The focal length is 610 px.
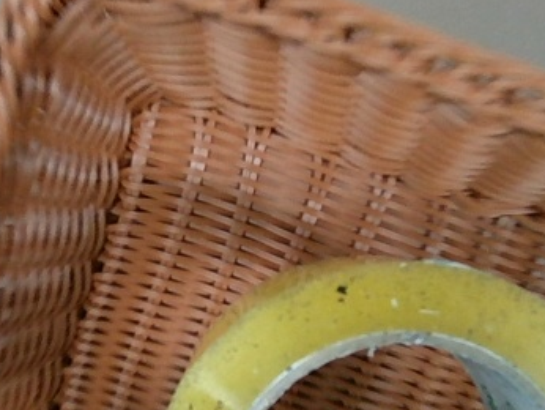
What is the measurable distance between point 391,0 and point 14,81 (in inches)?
5.28

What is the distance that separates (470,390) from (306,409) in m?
0.064

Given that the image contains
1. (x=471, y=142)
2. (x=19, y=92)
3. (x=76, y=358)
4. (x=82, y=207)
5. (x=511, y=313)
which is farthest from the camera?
(x=76, y=358)

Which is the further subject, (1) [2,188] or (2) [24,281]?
(2) [24,281]

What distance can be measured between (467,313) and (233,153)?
4.79 inches

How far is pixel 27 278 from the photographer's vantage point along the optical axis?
20.3cm

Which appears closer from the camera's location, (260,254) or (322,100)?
(322,100)

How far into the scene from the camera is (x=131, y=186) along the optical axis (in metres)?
0.231

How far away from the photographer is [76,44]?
7.22 inches

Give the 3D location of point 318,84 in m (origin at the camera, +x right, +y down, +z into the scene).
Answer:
(0.014, -0.037, 0.194)

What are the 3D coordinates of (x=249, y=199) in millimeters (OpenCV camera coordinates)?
(-9, -2, 233)

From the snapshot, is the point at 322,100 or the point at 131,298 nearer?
the point at 322,100

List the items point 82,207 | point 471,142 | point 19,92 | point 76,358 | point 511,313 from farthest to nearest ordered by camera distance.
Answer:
point 76,358
point 82,207
point 471,142
point 19,92
point 511,313

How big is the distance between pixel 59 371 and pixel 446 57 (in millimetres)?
182

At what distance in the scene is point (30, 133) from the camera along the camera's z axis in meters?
0.184

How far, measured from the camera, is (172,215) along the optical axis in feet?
0.767

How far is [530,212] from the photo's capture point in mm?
225

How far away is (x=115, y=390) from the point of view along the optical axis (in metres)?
0.243

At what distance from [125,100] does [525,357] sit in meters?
0.154

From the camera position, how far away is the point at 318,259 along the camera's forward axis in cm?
23.4

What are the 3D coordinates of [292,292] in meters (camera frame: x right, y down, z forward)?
(0.004, 0.019, 0.133)

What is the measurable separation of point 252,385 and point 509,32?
0.550 feet

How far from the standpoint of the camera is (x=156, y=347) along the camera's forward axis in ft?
0.790
